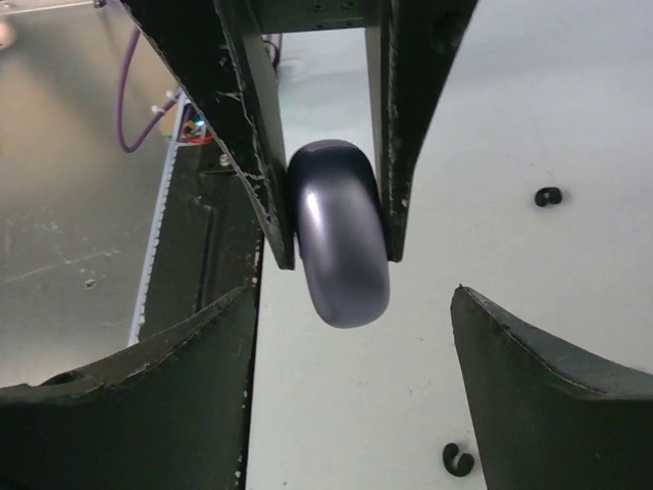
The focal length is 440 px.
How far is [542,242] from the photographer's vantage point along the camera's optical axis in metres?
0.419

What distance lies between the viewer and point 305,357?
1.366ft

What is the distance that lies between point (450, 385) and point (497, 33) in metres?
0.441

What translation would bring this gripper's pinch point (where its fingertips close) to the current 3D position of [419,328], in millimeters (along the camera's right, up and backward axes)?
(79, -60, -258)

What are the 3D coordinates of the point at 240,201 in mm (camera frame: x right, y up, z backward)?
(-96, 49, -502)

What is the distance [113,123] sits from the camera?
593mm

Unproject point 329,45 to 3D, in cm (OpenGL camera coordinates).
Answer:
(0.4, 26.7, -58.8)

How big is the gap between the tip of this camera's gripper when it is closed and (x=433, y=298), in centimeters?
28.6

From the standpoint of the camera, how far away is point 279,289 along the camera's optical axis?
451mm

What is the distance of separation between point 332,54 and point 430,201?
0.258m

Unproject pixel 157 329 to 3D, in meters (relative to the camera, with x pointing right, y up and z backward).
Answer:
(-0.169, -0.085, -0.452)

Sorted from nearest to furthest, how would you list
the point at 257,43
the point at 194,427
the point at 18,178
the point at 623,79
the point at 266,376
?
the point at 194,427, the point at 257,43, the point at 266,376, the point at 623,79, the point at 18,178

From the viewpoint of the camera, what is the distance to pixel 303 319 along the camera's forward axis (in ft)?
1.421

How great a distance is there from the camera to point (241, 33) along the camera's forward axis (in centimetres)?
9.6

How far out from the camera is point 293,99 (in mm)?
557

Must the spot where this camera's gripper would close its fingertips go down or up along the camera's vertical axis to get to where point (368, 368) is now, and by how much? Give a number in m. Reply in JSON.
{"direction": "down", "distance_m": 0.095}

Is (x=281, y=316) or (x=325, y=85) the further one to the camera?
(x=325, y=85)

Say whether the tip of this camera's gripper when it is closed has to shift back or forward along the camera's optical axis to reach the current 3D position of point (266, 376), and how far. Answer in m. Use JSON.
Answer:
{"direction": "forward", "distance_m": 0.267}

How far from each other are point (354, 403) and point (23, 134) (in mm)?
567

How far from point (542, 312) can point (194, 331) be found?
370mm

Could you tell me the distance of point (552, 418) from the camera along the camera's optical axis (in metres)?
0.074

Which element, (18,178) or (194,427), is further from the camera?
(18,178)

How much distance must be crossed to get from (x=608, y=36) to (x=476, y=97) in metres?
0.185

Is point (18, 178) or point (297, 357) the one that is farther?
point (18, 178)

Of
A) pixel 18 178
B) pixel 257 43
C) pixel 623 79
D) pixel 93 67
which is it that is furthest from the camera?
pixel 93 67

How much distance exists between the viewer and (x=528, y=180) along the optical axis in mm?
450

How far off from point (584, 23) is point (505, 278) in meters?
0.363
